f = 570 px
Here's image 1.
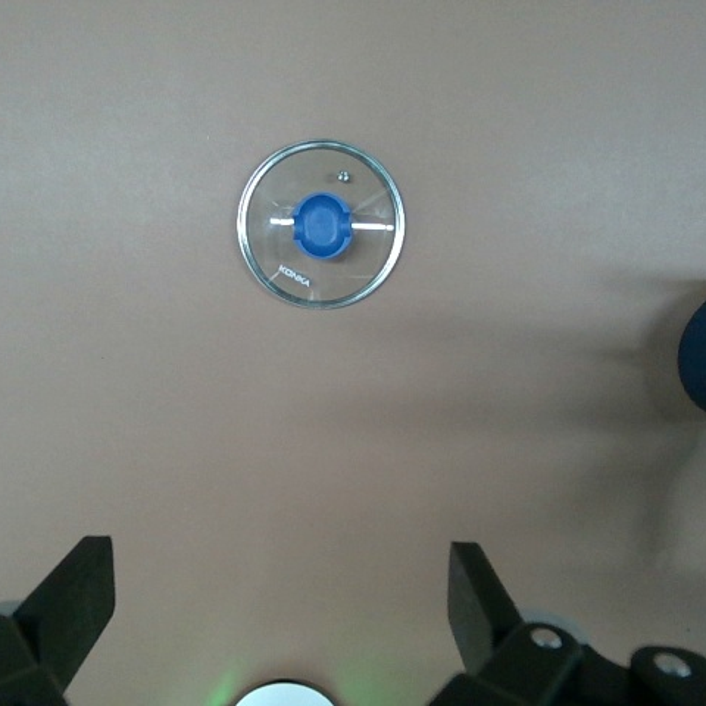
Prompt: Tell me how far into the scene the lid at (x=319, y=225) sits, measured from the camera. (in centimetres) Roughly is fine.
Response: ~55cm

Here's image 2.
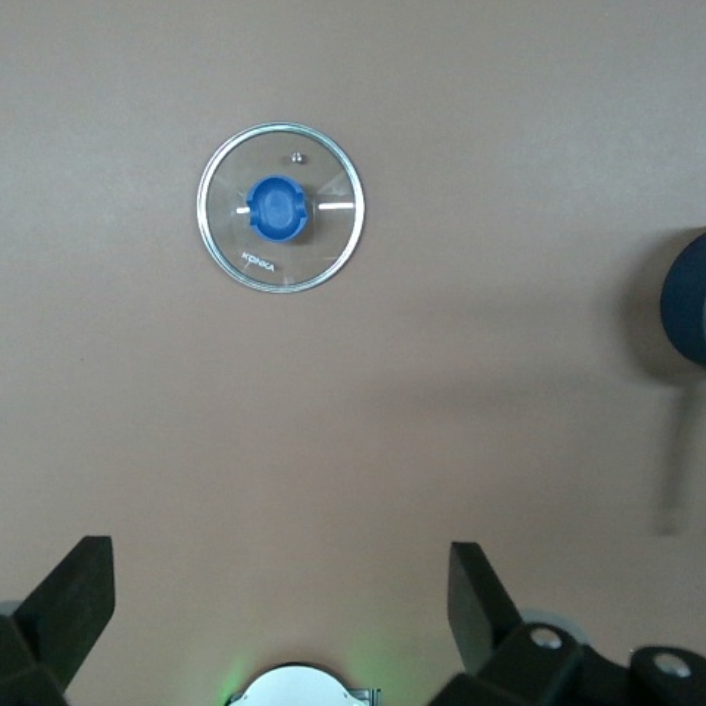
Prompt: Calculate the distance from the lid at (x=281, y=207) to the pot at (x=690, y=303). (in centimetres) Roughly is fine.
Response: ~41cm

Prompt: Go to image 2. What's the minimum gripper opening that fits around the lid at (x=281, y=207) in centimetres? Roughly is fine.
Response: ~17cm

